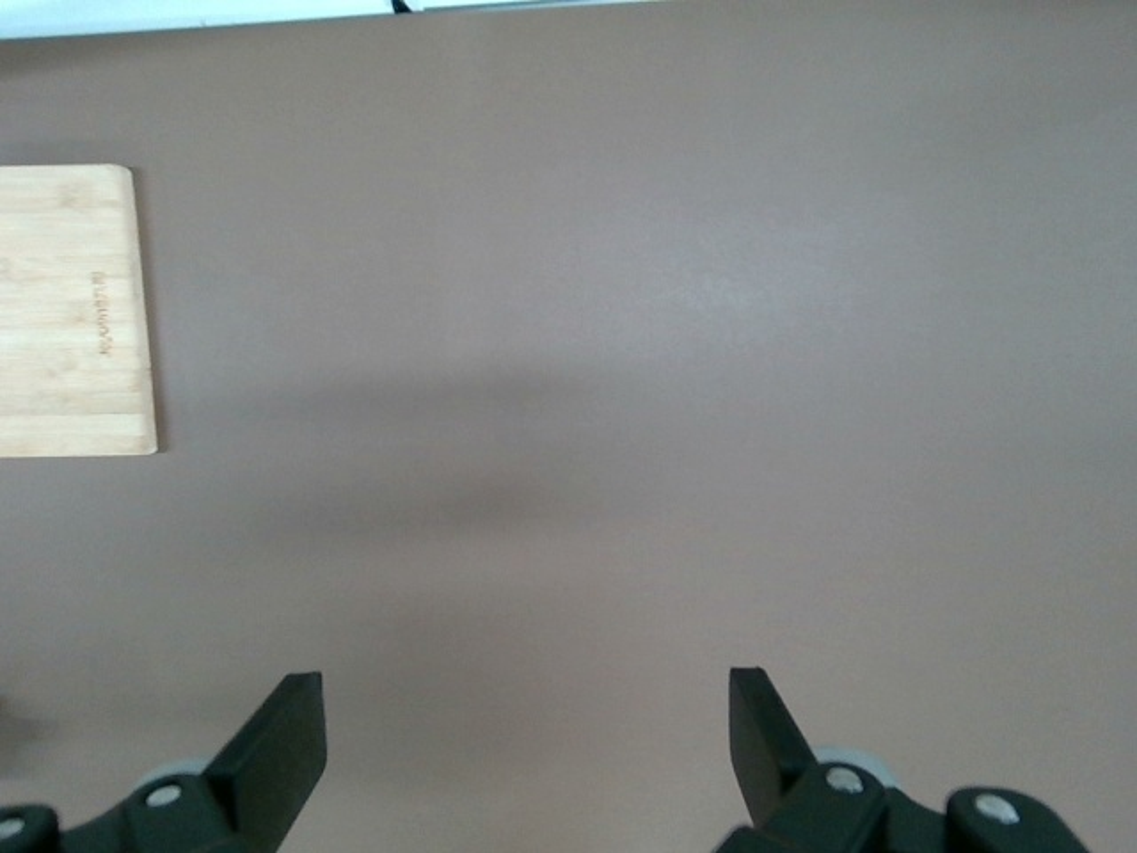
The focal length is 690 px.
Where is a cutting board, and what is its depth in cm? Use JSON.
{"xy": [77, 391], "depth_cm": 57.5}
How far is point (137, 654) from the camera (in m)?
0.622
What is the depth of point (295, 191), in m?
0.557
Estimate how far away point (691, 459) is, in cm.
58.0
